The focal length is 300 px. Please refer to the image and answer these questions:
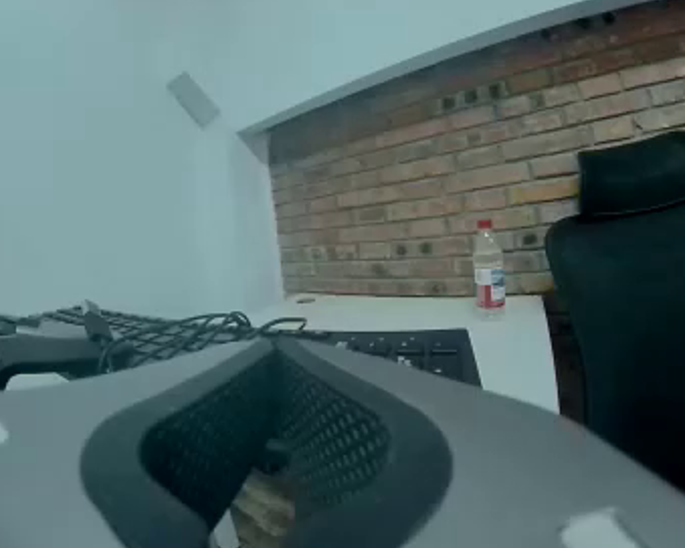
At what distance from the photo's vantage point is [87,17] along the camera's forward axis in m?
0.619

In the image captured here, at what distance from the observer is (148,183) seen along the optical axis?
0.940 metres

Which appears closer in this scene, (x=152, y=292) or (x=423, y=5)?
(x=423, y=5)

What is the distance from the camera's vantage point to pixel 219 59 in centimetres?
105.4

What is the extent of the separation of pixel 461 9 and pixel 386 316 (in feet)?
2.857

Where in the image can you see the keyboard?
(411, 348)

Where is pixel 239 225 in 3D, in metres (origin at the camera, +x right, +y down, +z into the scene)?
(-0.403, -0.183, 1.144)

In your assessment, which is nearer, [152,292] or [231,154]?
[152,292]

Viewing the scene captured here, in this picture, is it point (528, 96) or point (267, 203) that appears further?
point (267, 203)

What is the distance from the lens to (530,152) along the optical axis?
0.777 meters

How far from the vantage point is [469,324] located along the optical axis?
751mm

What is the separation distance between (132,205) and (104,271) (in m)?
0.257

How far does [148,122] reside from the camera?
91.1cm

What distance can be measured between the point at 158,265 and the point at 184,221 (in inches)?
8.03

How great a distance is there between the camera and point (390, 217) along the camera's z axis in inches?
40.52

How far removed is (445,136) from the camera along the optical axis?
88.2cm

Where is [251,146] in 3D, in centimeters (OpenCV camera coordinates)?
(-38.2, -53.8, 118.0)

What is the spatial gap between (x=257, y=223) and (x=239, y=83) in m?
0.597
